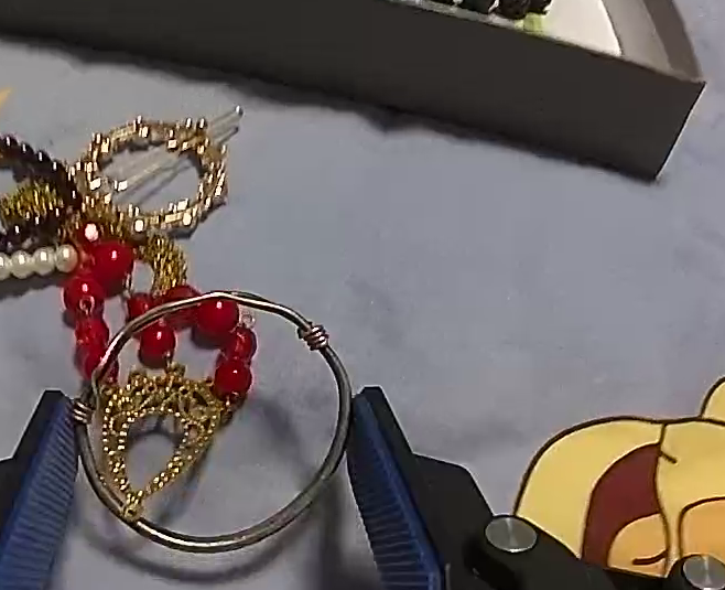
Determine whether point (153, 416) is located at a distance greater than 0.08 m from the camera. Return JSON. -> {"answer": true}
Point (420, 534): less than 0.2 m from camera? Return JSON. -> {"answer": true}
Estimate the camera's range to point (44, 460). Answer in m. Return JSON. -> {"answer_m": 0.095}
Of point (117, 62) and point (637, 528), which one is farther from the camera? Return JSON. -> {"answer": "point (117, 62)"}
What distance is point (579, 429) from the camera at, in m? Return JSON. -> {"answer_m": 0.146}
